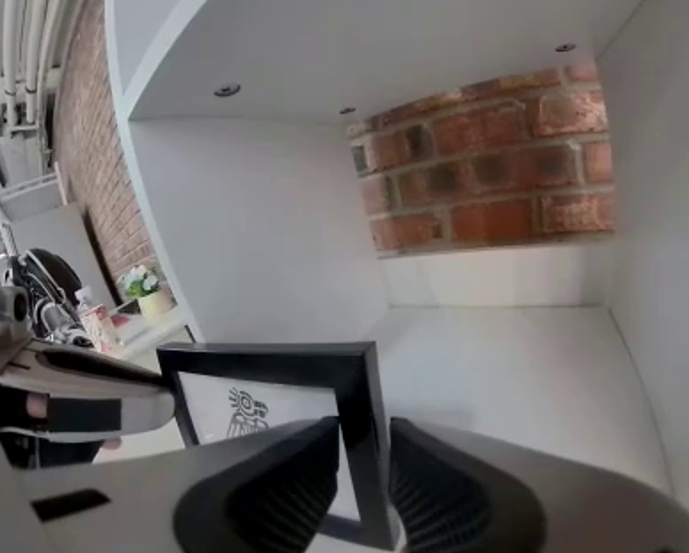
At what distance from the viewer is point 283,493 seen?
0.067 m

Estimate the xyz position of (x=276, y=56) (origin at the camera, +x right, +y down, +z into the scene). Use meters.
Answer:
(-0.035, -0.109, 0.111)

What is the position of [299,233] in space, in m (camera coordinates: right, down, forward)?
(-0.038, -0.036, 0.224)

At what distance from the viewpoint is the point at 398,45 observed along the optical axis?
12.4 cm

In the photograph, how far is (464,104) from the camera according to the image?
28.3cm

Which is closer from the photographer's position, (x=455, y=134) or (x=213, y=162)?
(x=213, y=162)

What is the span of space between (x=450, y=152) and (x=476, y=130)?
0.141 feet

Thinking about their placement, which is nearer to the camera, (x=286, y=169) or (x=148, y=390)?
(x=148, y=390)

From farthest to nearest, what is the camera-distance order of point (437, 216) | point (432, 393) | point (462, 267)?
1. point (437, 216)
2. point (462, 267)
3. point (432, 393)

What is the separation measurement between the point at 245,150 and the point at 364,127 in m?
0.244

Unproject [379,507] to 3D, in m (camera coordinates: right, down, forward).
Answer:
(0.016, 0.114, 0.106)

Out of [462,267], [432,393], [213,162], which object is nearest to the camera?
[213,162]

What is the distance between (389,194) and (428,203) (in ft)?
0.198

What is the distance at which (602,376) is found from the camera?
138 millimetres

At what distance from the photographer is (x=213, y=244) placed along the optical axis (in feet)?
0.533

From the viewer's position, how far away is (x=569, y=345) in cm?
17.9

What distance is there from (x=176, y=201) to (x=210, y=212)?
23 millimetres

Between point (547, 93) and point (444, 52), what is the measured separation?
202 millimetres

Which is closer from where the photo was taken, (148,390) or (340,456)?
(340,456)

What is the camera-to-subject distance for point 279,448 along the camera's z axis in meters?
0.077

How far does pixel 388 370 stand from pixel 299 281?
0.364 feet

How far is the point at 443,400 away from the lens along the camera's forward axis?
0.583 feet

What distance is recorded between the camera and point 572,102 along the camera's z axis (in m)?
0.214
